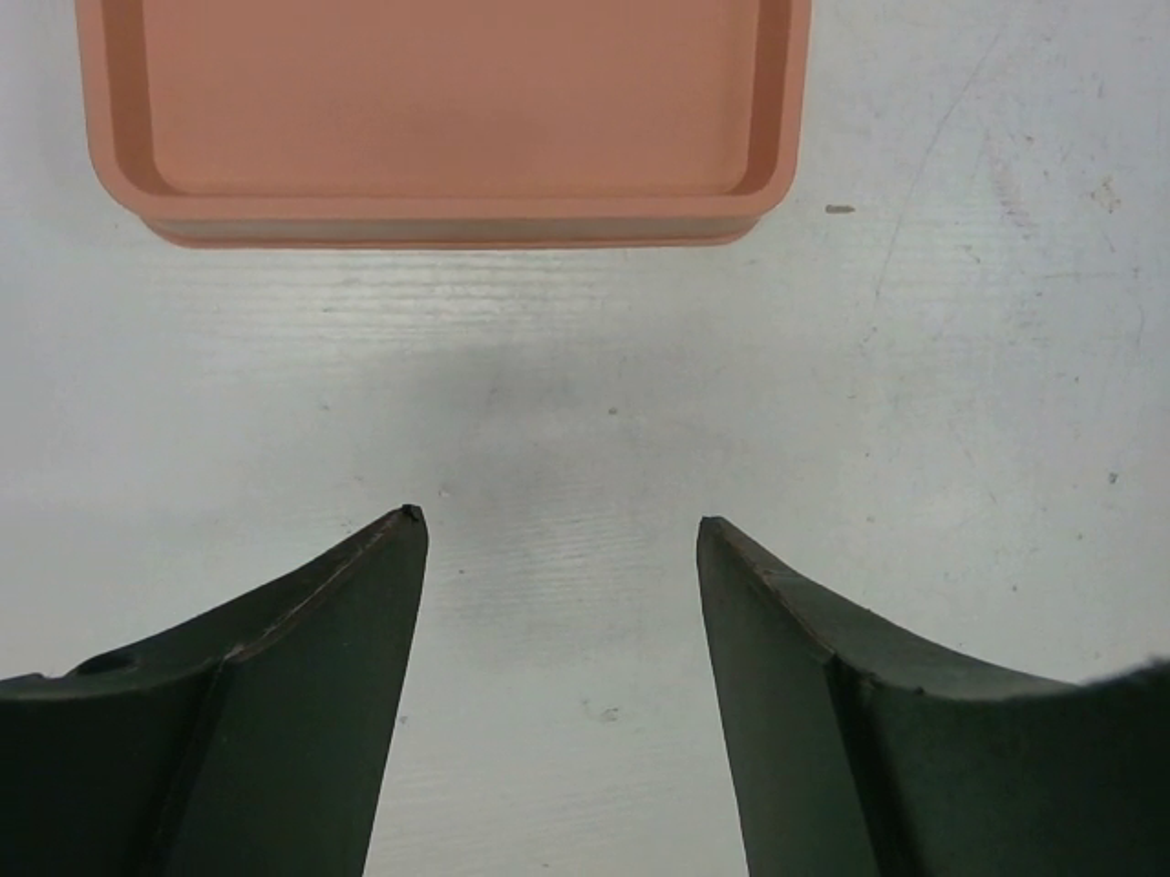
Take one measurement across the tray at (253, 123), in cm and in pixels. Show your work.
Real size ≈ 22.3 cm
Edge pixels: (88, 123), (797, 123)
Size in pixels = 797 - 88 = 709 px
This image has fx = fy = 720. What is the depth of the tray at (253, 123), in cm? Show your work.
Depth = focal length · real size / size in pixels = 720 · 22.3 / 709 = 22.6 cm
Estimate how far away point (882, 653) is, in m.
0.08
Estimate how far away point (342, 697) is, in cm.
10.4
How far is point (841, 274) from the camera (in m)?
0.29
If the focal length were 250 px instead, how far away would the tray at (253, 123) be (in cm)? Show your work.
Depth = focal length · real size / size in pixels = 250 · 22.3 / 709 = 7.9 cm
